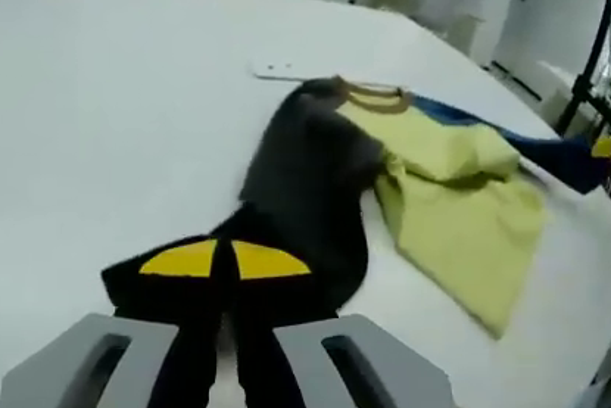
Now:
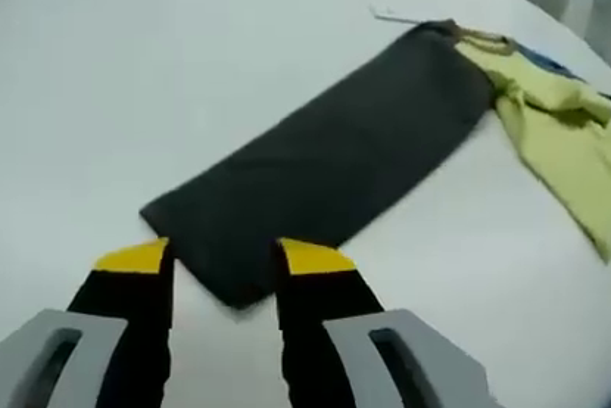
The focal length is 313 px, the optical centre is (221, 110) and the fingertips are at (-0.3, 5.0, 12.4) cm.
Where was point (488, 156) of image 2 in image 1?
[373, 240]
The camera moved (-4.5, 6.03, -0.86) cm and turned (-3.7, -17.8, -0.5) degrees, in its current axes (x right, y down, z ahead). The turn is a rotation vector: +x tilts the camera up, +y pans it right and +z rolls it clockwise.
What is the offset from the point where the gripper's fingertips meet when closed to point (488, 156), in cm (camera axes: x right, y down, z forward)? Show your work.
Same point in image 1: (373, 240)
Lens distortion: too large to triangulate
Depth ≈ 17.8 cm
Right of the camera ≈ 21.1 cm
Down from the camera ≈ 3.7 cm
Offset = (right, down, depth) - fingertips = (21.1, 3.7, 17.8) - (-0.3, 5.0, 12.4) = (21.4, -1.3, 5.4) cm
Is that point where the fingertips would close? no
